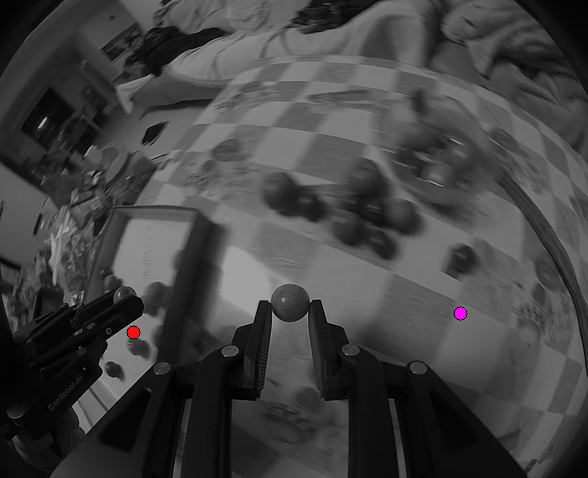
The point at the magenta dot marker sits 5.6 inches from the camera.
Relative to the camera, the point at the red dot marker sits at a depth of 8.9 inches.
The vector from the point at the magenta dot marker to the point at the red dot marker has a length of 13.9 inches.
